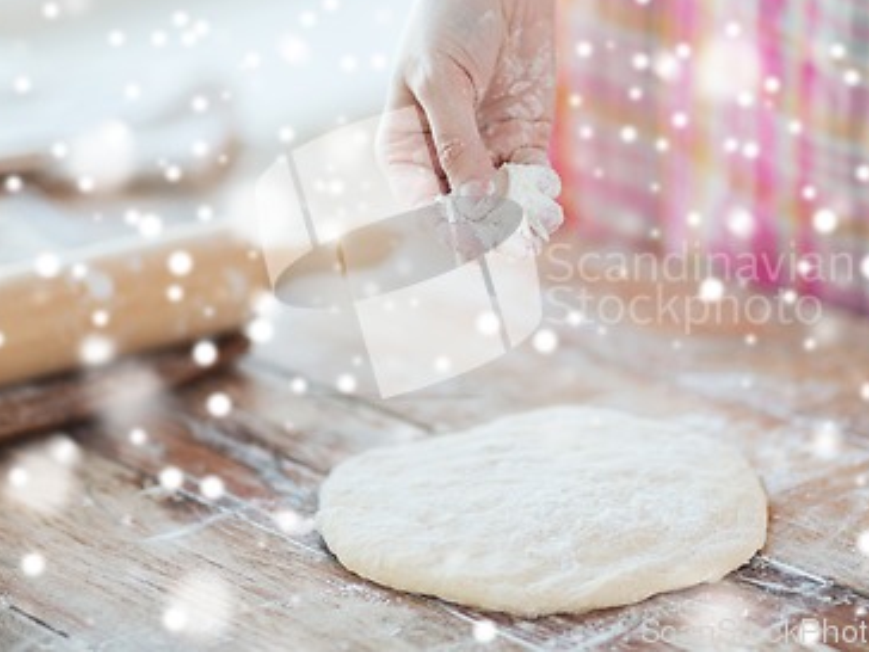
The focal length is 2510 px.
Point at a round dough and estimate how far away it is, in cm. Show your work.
Position in the image: (547, 512)
Opposite edges: (318, 521), (762, 507)
Span in pixels = √((762 − 318)² + (521 − 507)²) = 444 px
Actual span ≈ 22.0 cm
Distance from the camera = focal length × actual span ÷ span in pixels = 2510 × 22.0 ÷ 444 = 124.4 cm
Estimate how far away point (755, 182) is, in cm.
158.7
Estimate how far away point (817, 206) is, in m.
1.552
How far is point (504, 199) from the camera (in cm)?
127.6
